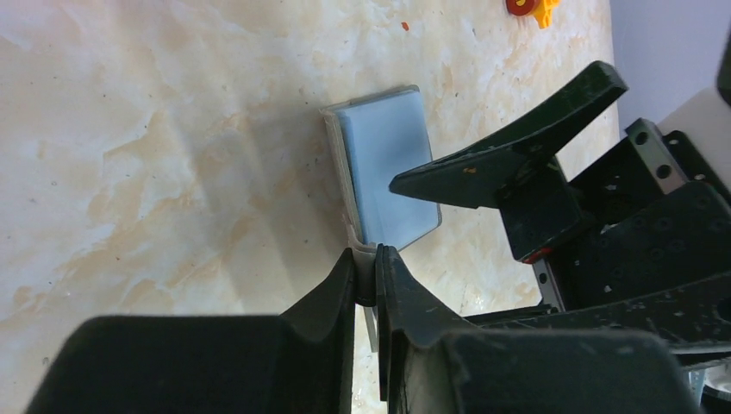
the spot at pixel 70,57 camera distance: 13.6cm.
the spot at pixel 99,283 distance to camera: 14.6cm.
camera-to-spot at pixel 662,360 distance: 3.3cm.
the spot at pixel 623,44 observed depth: 59.1cm.
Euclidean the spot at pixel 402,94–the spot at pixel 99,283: 18.6cm.
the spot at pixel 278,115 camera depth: 19.4cm.
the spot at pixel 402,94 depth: 23.6cm.
